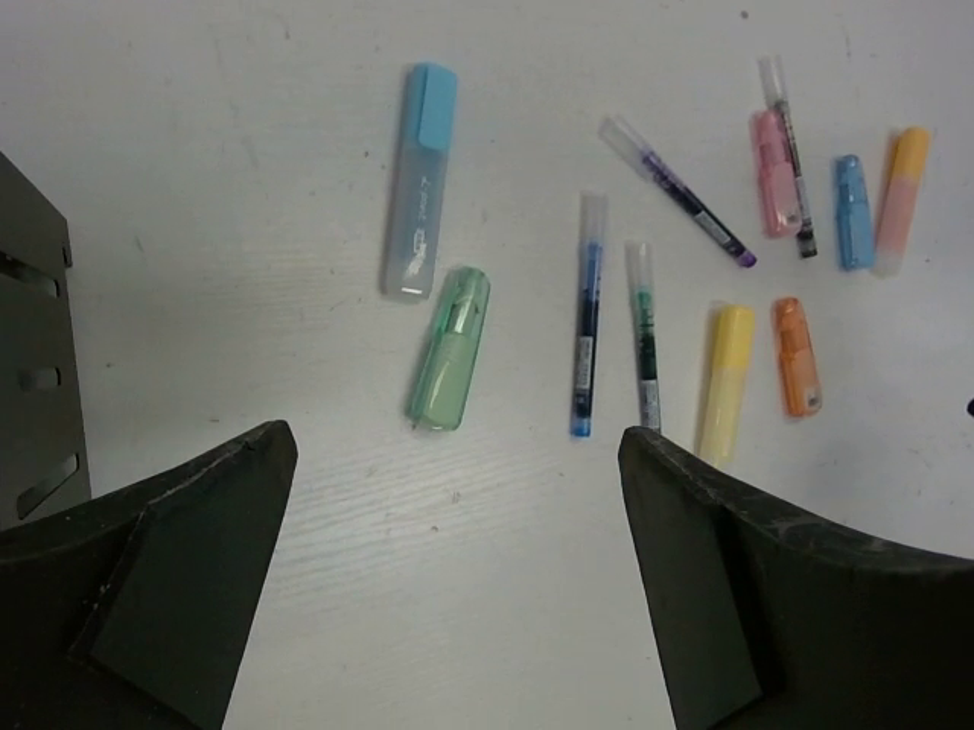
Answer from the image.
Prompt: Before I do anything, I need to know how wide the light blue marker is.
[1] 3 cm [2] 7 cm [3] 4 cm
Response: 1

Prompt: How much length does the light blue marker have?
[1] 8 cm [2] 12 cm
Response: 2

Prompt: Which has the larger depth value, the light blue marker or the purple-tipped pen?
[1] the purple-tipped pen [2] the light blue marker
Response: 1

